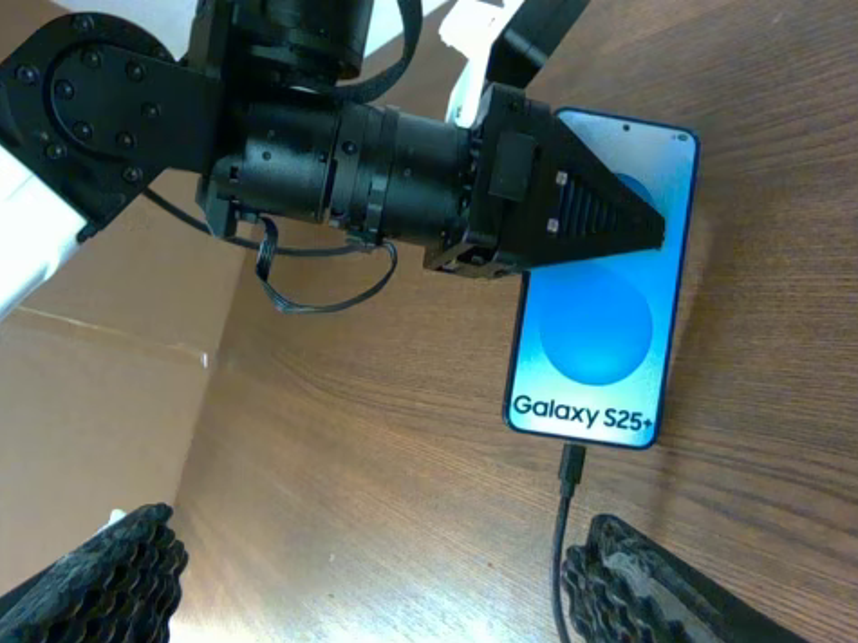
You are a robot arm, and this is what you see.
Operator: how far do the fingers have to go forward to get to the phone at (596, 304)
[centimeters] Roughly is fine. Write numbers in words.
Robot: eighteen centimetres
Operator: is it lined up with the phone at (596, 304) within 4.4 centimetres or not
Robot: no
